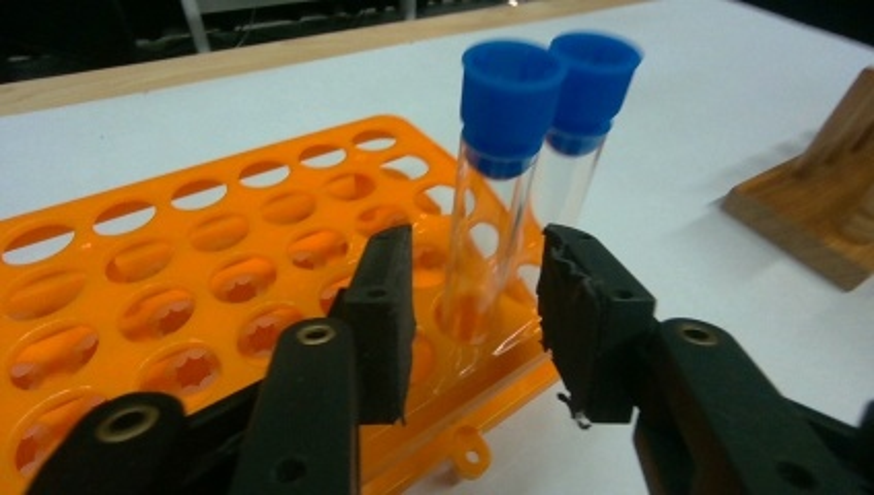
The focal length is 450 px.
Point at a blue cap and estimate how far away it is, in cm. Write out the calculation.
Position in the image: (512, 135)
Edge pixels: (509, 176), (515, 42)
Size in pixels = √((515 − 509)² + (176 − 42)²) = 134 px
Physical size ≈ 2.2 cm
Depth = focal length × physical size / size in pixels = 450 × 2.2 / 134 = 7.4 cm
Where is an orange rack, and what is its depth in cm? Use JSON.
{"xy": [161, 273], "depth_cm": 12.5}
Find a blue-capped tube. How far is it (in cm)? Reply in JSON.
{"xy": [520, 83], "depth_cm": 6.6}
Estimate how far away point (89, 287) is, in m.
0.120
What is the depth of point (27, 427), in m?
0.095
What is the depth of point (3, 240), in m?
0.130
